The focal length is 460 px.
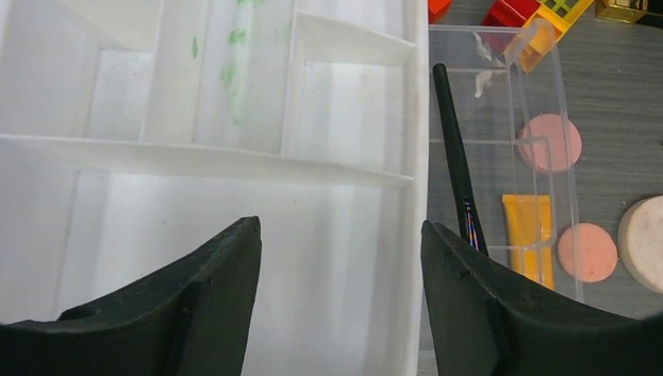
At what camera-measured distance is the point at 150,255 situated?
0.688 ft

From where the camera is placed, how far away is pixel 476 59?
44.4 cm

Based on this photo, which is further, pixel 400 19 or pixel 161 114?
pixel 400 19

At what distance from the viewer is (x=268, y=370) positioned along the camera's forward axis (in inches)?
7.80

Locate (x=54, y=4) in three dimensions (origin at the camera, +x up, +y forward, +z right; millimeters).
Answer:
(77, 193, -116)

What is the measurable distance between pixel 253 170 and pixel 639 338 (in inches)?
6.65

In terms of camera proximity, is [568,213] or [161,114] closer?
[161,114]

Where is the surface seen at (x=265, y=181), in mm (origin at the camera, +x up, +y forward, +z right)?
(3, 215, -30)

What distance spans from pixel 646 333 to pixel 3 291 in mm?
205

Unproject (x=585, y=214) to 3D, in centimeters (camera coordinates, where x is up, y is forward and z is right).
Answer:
(-2.5, 41.7, 23.6)

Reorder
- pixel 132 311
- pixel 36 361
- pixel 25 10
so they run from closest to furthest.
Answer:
1. pixel 36 361
2. pixel 132 311
3. pixel 25 10

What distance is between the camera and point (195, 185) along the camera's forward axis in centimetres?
21.5

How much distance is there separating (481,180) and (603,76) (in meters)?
0.17

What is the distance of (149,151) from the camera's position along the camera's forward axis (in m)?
0.18

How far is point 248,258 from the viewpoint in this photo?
13.1 centimetres

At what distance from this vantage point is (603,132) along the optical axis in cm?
43.0

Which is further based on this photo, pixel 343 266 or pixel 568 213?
pixel 568 213

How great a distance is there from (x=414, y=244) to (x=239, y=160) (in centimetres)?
7.9

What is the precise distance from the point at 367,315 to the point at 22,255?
5.56 inches

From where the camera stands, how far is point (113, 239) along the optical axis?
21.1cm

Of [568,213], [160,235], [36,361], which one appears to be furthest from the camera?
[568,213]

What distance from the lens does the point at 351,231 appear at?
0.21 metres

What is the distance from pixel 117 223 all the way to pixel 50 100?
5.9 cm
